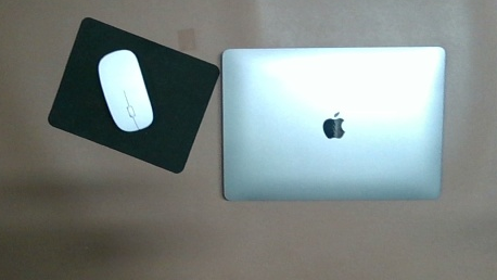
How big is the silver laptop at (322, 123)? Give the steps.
True size: about 30.1 cm
Edge pixels: (224, 125), (442, 122)
Size in pixels = sqrt((442 - 224)^2 + (125 - 122)^2) = 218 px
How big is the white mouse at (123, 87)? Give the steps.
True size: about 11.2 cm
Edge pixels: (113, 51), (136, 130)
Size in pixels = sqrt((136 - 113)^2 + (130 - 51)^2) = 82 px
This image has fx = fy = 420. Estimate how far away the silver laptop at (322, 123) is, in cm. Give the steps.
Depth = focal length * true size / size in pixels = 420 * 30.1 / 218 = 58.0 cm
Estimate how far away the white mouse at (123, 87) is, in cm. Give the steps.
Depth = focal length * true size / size in pixels = 420 * 11.2 / 82 = 57.4 cm
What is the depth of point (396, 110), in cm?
57.7
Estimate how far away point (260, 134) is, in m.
0.586
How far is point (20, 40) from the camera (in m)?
0.593
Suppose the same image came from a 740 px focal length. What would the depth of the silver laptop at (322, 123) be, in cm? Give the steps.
Depth = focal length * true size / size in pixels = 740 * 30.1 / 218 = 102.2 cm
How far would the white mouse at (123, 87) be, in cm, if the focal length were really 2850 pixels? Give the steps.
Depth = focal length * true size / size in pixels = 2850 * 11.2 / 82 = 389.3 cm
